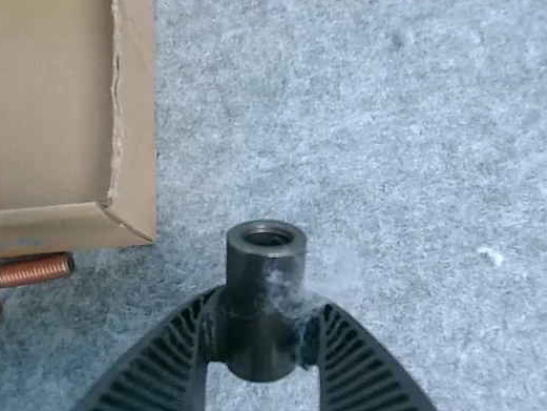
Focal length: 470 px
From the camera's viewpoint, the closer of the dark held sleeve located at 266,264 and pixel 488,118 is the dark held sleeve located at 266,264.
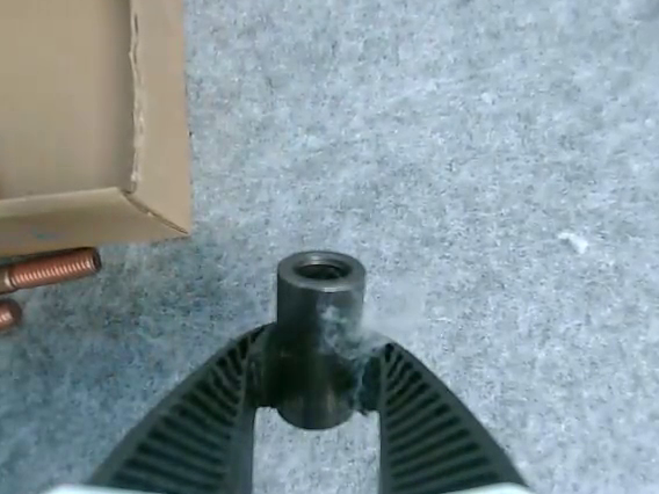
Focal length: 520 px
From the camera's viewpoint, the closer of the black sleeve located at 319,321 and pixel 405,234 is the black sleeve located at 319,321.
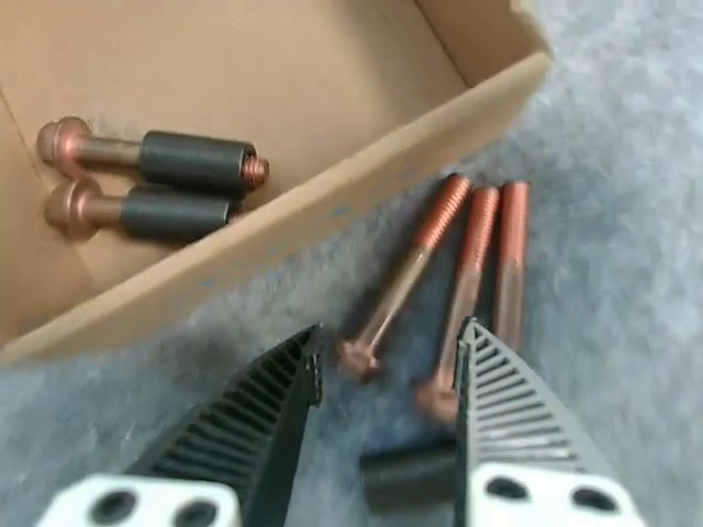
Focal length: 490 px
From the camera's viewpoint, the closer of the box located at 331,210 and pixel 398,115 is the box located at 331,210.
